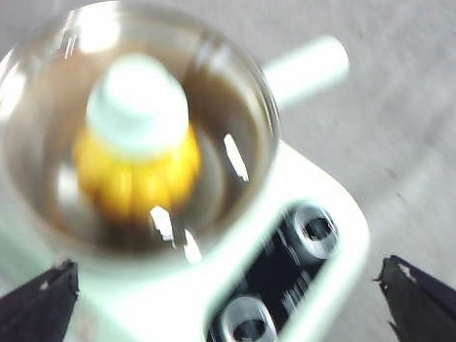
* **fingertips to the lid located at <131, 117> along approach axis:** 3.9 inches
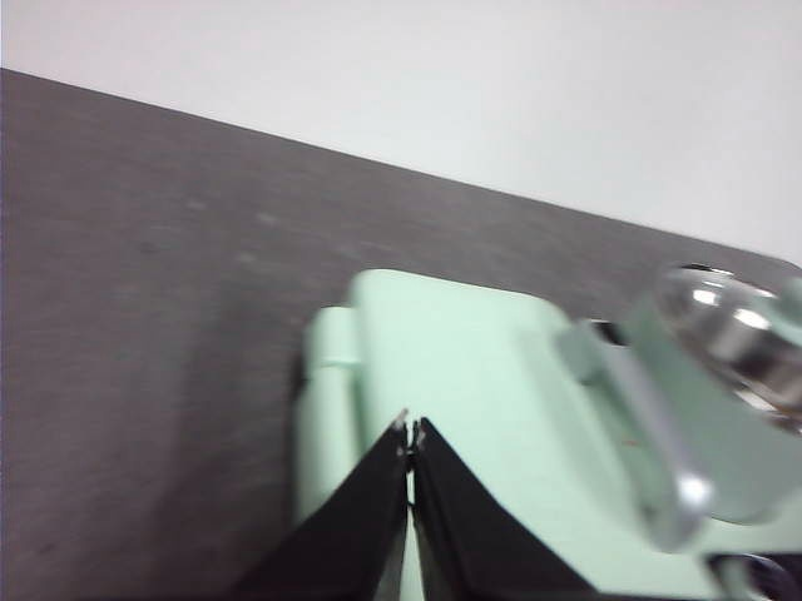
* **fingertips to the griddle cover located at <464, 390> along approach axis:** 6.8 inches
